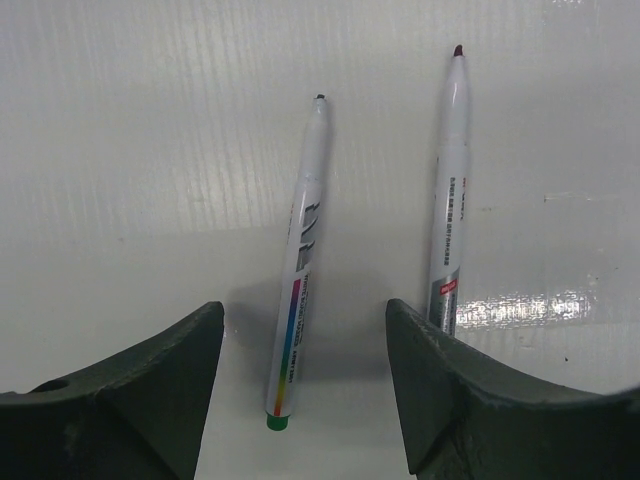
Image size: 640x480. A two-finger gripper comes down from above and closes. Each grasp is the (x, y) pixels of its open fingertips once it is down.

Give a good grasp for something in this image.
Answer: [[223, 340], [354, 343]]

